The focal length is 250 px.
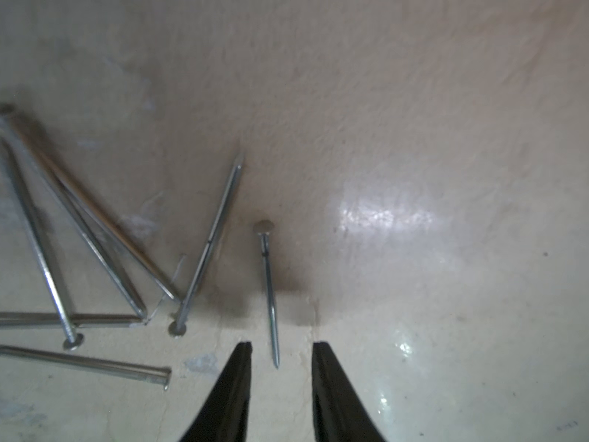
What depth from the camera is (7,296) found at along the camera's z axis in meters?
0.089

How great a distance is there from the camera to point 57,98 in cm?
6.0

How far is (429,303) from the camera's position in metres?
0.102

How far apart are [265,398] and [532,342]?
129 millimetres

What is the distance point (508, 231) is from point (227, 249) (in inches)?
3.81

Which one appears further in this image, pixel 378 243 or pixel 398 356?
pixel 398 356

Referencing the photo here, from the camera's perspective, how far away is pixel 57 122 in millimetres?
63

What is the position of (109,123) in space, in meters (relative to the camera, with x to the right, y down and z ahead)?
(-0.049, -0.024, 0.064)

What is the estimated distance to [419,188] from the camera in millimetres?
78

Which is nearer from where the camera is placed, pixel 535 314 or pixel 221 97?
pixel 221 97

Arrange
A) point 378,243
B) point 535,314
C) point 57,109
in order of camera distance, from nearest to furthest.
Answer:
point 57,109 → point 378,243 → point 535,314

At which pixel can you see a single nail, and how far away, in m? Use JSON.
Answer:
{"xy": [268, 291], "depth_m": 0.095}

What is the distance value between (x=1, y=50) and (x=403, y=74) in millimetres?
97

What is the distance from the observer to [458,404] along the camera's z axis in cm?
14.1

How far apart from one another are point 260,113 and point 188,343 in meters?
0.094

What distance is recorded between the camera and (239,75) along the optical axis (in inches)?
2.38

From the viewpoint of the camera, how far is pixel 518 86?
0.066 metres

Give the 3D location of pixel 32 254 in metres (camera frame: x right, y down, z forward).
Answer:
(-0.089, 0.011, 0.081)
